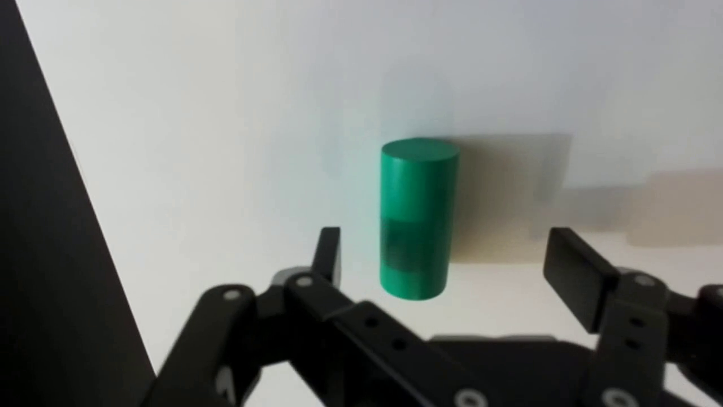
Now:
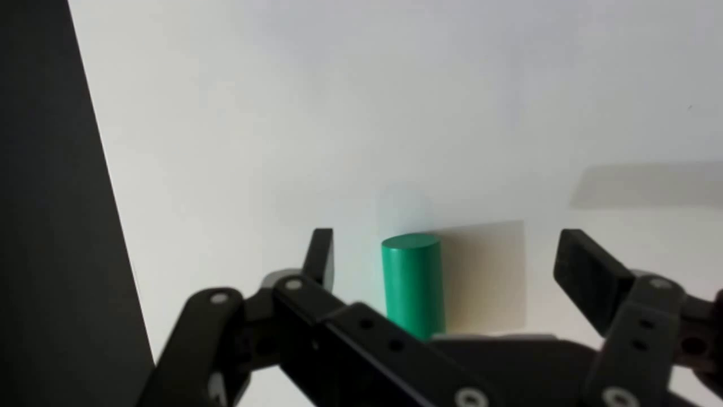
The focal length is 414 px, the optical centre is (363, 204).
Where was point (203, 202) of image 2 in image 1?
[144, 72]
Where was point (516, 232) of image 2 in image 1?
[558, 149]
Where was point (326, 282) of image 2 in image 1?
on the gripper
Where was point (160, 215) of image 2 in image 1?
[89, 86]
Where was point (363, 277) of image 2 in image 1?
[354, 188]
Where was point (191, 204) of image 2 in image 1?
[129, 73]
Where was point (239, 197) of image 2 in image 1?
[194, 69]
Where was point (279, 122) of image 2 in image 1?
out of view
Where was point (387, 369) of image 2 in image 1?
on the gripper
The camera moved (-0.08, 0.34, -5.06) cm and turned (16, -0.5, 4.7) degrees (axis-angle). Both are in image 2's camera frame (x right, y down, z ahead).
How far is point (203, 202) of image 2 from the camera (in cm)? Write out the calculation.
In image 1: (144, 72)
Lens distortion: small
With the camera's turn undone = (144, 72) rotated by (-16, 0.5, -4.7) degrees = (153, 209)
Shift in x = 153 - 203 = -50 px
Pixels from centre = 153 - 363 = -210 px
Depth = (focal length · move right - pixels from centre · move ahead) / shift = (414 · (-0.08) - (-210) · (-5.06)) / (-50) = (-33.12 - 1062.6) / (-50) = -1095.72 / (-50) = 21.9 cm
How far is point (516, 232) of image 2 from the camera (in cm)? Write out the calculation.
In image 1: (558, 149)
Lens distortion: small
With the camera's turn undone = (558, 149) rotated by (-16, 0.5, -4.7) degrees = (561, 249)
Shift in x = 561 - 516 = 45 px
Pixels from centre = 561 - 363 = 198 px
Depth = (focal length · move right - pixels from centre · move ahead) / shift = (414 · (-0.08) - 198 · (-5.06)) / 45 = (-33.12 - (-1001.88)) / 45 = 968.76 / 45 = 21.5 cm
